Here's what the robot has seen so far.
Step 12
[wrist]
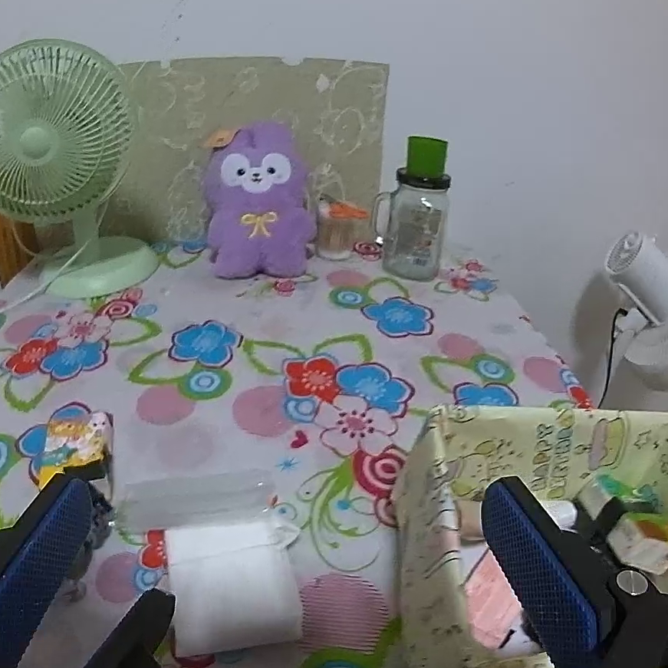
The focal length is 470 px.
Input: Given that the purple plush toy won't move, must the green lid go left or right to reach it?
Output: left
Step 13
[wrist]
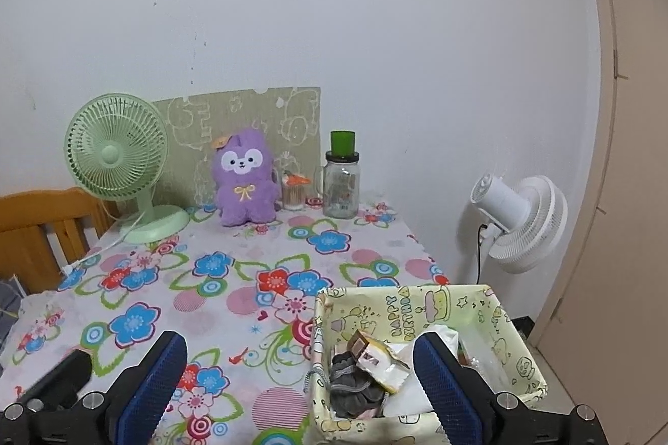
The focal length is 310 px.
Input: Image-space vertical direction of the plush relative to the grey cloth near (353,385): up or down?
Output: up
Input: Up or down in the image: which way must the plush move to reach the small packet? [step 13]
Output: down
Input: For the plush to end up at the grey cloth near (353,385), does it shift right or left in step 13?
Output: right
